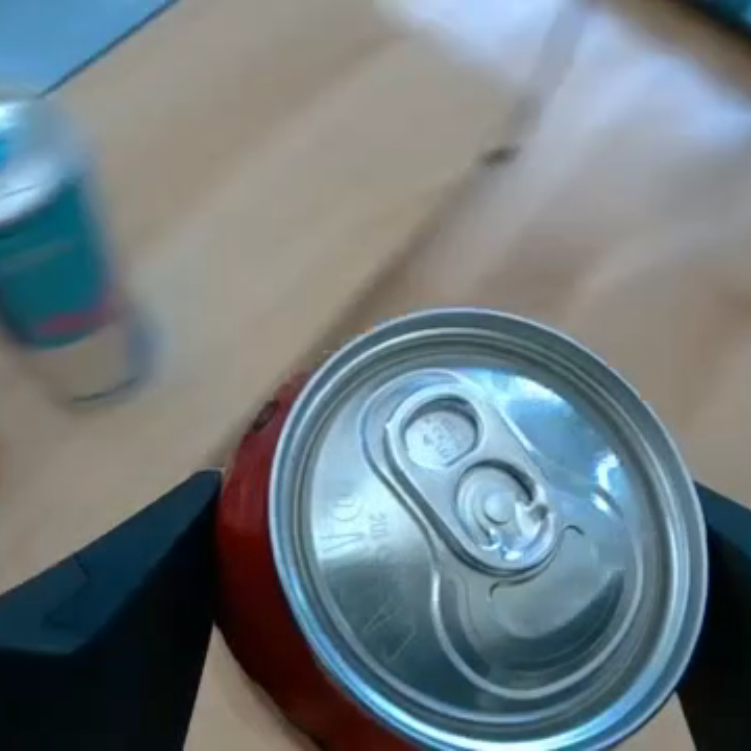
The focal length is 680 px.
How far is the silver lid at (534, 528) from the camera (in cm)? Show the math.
Real size: about 5.0 cm
Endpoints: (272, 528), (704, 528)
Apparent size = 704 - 272 = 432 px
Distance from the camera = focal length * real size / apparent size = 680 * 5.0 / 432 = 7.9 cm
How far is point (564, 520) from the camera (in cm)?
7.9
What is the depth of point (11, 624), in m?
0.060
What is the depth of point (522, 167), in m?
0.424
